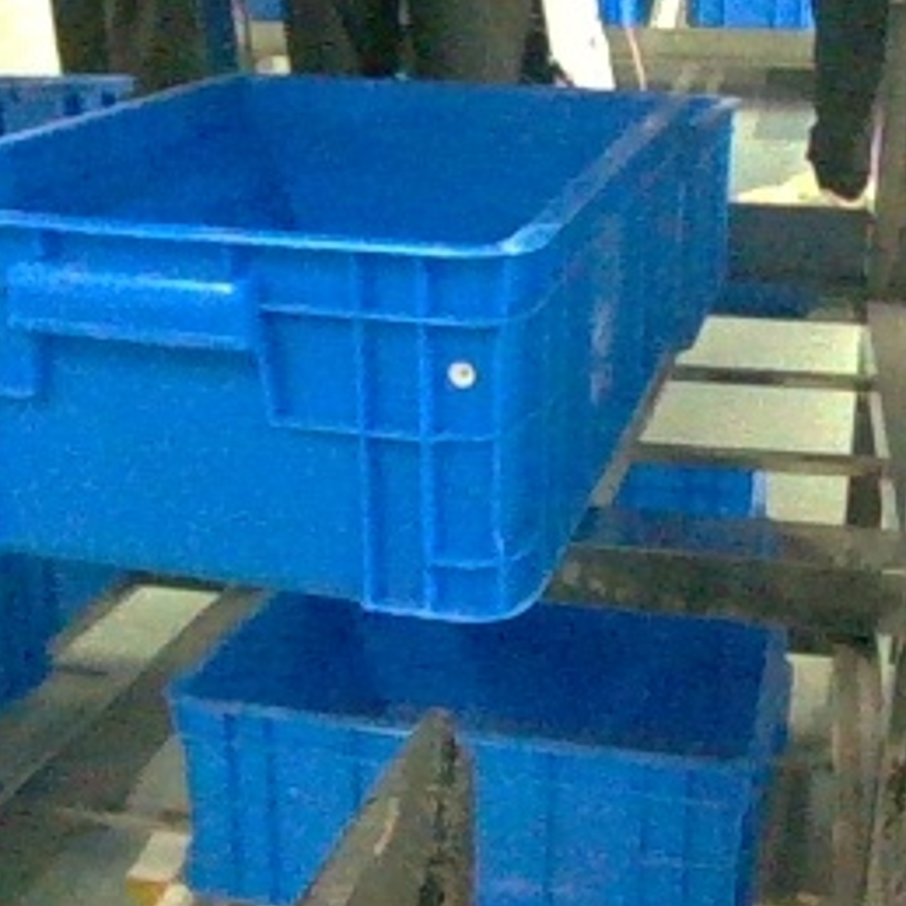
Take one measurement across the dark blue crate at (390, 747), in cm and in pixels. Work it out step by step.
Actual span: about 41.5 cm
Endpoints: (176, 715), (760, 804)
Span in pixels = sqrt((760 - 176)^2 + (804 - 715)^2) = 591 px
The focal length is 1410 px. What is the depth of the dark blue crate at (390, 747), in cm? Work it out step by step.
Depth = focal length * actual span / span in pixels = 1410 * 41.5 / 591 = 99.0 cm
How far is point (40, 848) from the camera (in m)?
1.148
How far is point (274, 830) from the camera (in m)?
1.024
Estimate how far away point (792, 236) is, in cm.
134.0
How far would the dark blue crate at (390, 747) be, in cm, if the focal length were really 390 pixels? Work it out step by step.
Depth = focal length * actual span / span in pixels = 390 * 41.5 / 591 = 27.4 cm
